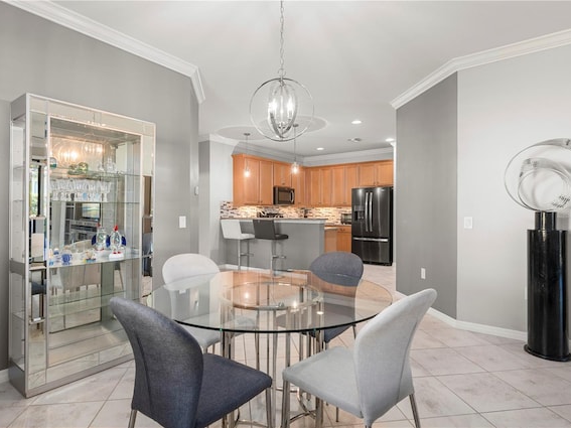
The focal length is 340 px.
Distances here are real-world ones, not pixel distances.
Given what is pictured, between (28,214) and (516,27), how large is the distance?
12.7ft

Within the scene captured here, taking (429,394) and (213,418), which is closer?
(213,418)

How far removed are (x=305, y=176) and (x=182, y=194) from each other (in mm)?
5571

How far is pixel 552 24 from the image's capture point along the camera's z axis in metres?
2.78

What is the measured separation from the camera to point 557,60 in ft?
9.87

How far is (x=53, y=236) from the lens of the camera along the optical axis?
2371 millimetres

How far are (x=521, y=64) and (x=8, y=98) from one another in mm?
4163

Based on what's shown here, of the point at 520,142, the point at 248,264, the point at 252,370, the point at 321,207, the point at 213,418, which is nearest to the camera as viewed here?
the point at 213,418

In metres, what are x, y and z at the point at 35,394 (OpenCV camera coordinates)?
(-1.58, 1.14, 2.13)

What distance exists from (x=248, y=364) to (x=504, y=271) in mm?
2480

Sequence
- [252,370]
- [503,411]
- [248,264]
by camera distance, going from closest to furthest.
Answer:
1. [252,370]
2. [503,411]
3. [248,264]

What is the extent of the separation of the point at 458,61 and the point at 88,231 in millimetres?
3687

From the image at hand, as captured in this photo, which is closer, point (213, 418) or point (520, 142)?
point (213, 418)

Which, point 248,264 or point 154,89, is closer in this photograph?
point 154,89

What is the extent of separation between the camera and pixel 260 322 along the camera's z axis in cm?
157

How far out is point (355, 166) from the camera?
801cm

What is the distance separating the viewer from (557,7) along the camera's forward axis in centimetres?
255

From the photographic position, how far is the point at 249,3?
2.43 metres

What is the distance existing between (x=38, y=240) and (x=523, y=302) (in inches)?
154

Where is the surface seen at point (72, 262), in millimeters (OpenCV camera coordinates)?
(-1525, 345, 2408)

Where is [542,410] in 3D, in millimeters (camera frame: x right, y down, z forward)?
(1520, 1163, 2051)

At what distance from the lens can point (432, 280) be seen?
3867 mm

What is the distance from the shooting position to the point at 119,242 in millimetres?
2757
